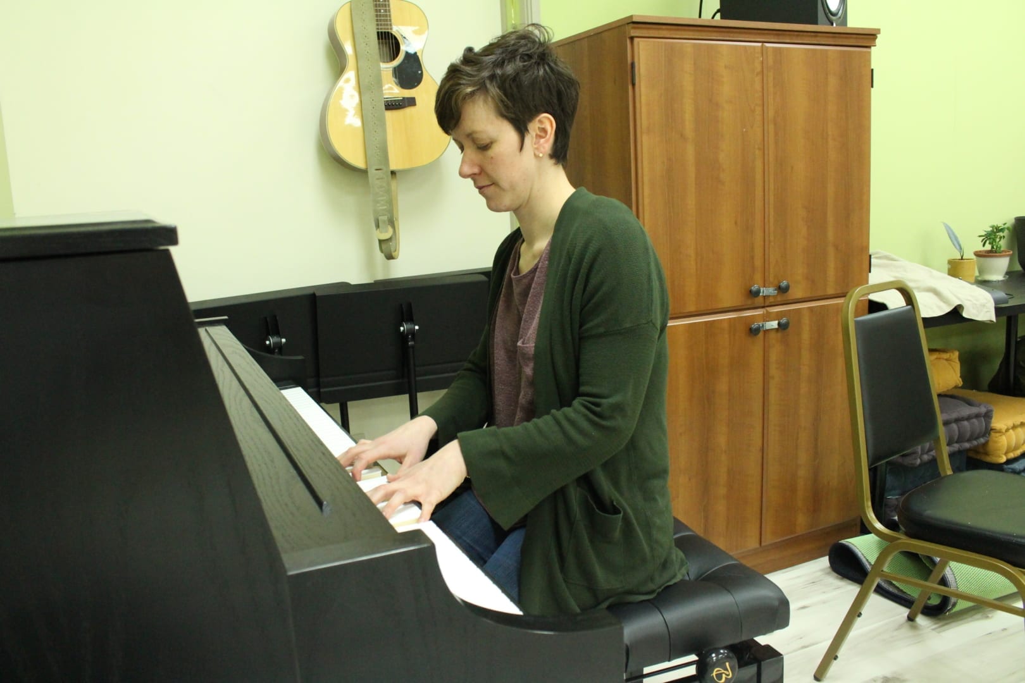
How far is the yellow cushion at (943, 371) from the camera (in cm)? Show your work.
Opposite edges: (942, 349), (947, 391)
Real size ≈ 14.3 cm
Size in the image = √((947 − 942)² + (391 − 349)²) = 42 px
Focal length ≈ 840 px
Distance = focal length × real size ÷ size in the image = 840 × 14.3 ÷ 42 = 286.0 cm
